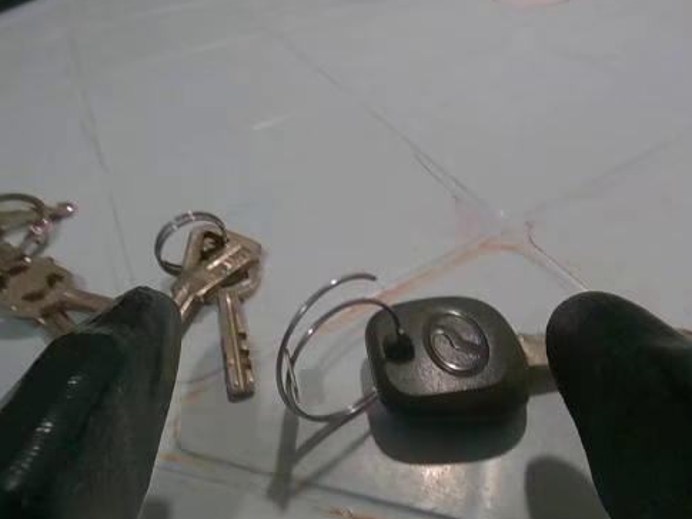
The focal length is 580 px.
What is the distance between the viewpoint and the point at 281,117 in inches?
9.20

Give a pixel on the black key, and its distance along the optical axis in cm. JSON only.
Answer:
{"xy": [448, 360], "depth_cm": 11.5}

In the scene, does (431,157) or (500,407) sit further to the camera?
(431,157)

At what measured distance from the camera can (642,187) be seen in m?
0.178

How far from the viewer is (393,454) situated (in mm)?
110

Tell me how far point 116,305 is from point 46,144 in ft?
0.578

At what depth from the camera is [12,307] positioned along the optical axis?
0.462 feet

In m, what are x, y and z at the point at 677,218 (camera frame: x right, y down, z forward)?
(0.092, -0.011, 0.165)

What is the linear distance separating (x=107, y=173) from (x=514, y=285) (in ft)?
0.476

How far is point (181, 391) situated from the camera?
124 mm

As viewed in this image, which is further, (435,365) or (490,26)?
(490,26)

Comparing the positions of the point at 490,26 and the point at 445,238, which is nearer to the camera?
the point at 445,238

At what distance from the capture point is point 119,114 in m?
0.248

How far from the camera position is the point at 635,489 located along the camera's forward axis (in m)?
0.080

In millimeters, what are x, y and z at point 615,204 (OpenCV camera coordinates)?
(78, -16, 172)

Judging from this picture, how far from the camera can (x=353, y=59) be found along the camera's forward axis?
0.928ft

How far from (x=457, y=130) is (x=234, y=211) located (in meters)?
0.090

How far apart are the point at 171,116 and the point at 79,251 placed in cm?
9.7
